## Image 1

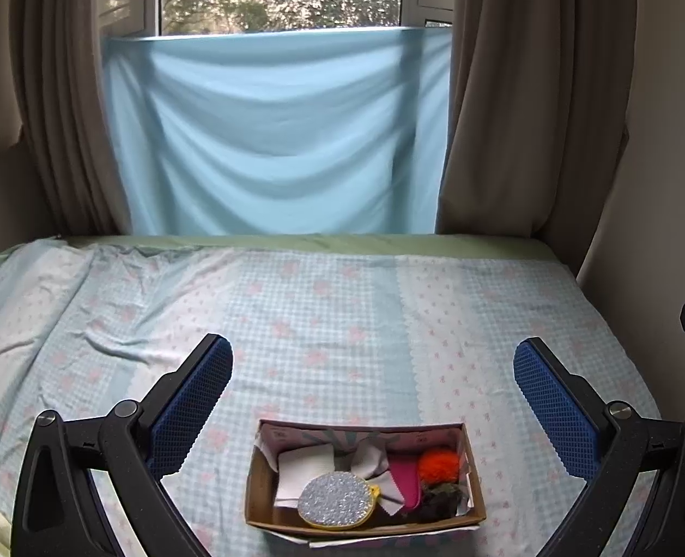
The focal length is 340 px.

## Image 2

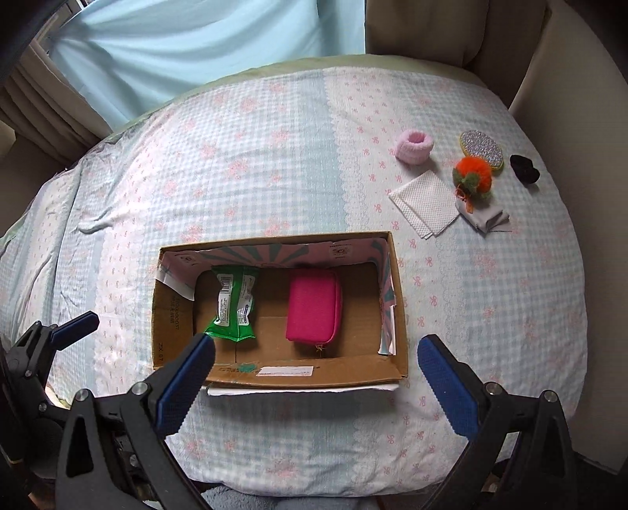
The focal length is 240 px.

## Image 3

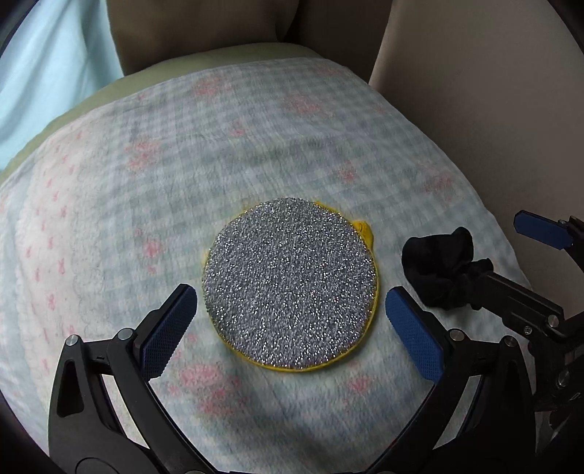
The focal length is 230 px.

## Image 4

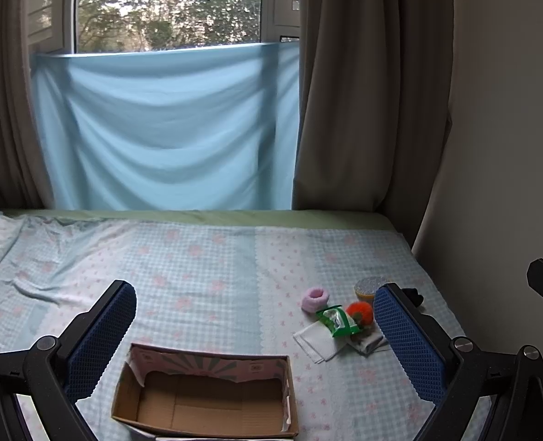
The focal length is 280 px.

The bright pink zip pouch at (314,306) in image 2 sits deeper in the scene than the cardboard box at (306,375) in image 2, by 53 millimetres.
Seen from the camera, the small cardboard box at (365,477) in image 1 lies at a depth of 445 millimetres.
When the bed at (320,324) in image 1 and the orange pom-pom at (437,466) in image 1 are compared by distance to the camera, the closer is the orange pom-pom.
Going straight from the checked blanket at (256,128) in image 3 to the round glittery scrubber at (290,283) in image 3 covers 169 millimetres.
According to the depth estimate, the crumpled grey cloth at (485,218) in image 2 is 311 millimetres from the camera.
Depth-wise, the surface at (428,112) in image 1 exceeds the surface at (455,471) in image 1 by 506 millimetres.
